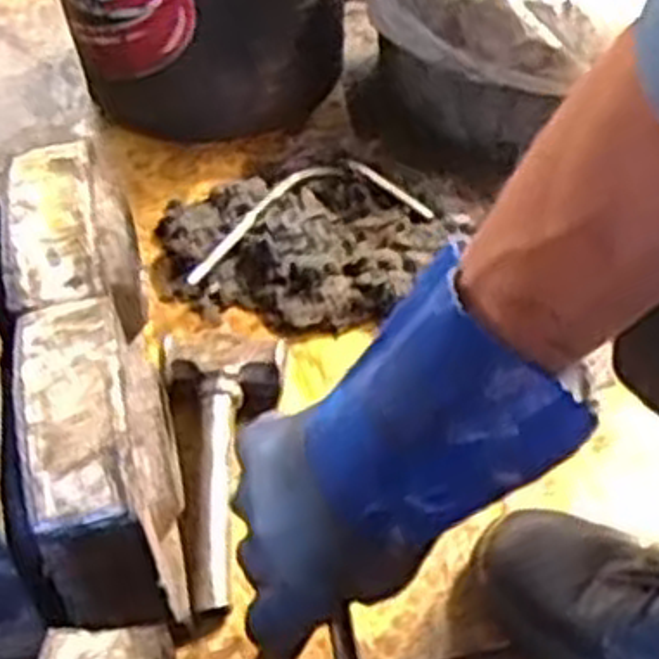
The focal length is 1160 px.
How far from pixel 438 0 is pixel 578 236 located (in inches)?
23.65

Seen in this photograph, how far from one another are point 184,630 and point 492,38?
54.2cm

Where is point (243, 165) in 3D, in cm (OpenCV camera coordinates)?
(-8.4, -16.0, 112.0)

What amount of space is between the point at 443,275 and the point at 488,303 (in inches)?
1.41

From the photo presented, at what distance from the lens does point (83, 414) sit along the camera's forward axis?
2.222ft

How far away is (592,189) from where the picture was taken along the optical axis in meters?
0.443

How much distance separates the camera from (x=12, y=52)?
4.375ft

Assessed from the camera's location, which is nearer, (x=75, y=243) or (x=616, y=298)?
(x=616, y=298)

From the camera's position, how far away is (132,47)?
1096 millimetres

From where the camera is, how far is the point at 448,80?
3.446ft

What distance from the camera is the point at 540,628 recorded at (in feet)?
2.535

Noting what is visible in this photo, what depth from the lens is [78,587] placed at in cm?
70.4

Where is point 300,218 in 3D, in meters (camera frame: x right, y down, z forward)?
(-0.025, -0.096, 1.001)

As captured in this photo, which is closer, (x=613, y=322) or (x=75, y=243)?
(x=613, y=322)

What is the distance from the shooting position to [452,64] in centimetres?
102.5

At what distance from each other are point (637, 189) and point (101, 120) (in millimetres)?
843

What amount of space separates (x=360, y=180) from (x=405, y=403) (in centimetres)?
56.6

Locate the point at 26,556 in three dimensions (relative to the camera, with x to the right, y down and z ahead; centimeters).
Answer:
(-17.9, 13.3, 69.6)

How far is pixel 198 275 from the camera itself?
970 mm

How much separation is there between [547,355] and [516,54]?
1.846ft

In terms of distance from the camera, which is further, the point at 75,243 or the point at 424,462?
the point at 75,243
